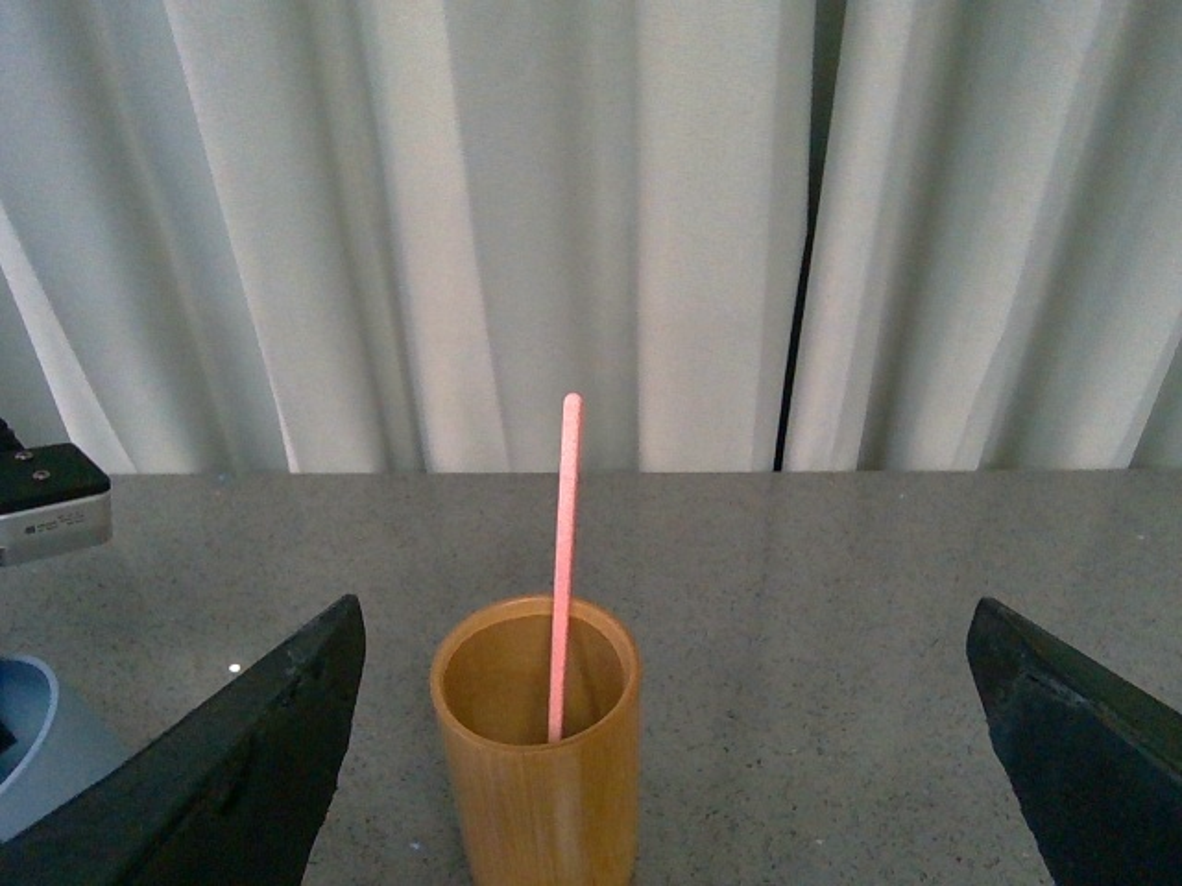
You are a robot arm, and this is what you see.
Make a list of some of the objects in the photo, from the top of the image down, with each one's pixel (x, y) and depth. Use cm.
white curtain: [237, 235], 53.6 cm
pink stick: [571, 425], 30.0 cm
brown cup: [534, 811], 27.1 cm

